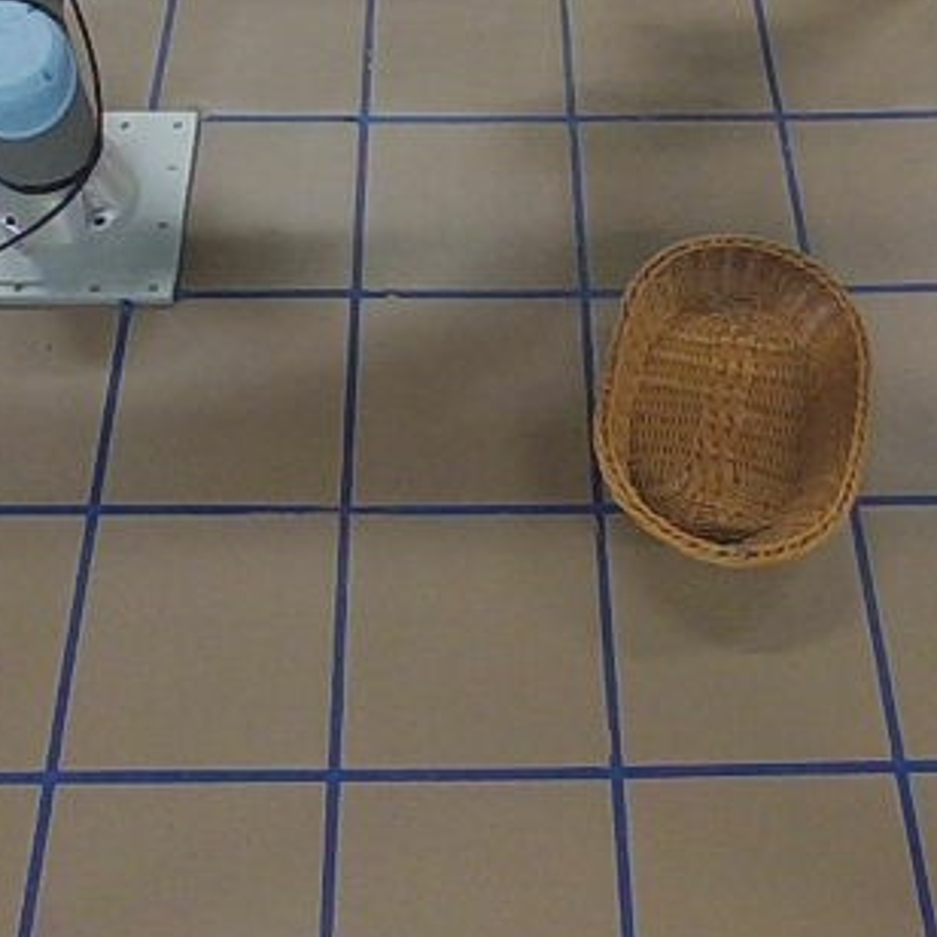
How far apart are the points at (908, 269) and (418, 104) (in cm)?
57.4
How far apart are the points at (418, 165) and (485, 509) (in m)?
0.419
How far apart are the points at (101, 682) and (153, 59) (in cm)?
73.8
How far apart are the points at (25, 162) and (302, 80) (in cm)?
36.9
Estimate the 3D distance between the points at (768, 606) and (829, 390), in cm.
21.6
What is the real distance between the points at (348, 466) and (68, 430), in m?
0.281
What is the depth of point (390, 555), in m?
1.041
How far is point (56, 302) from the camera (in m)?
1.176
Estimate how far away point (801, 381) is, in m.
1.107
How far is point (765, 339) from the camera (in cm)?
113.4
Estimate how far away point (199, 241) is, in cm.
121.8
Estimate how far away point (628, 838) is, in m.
0.918
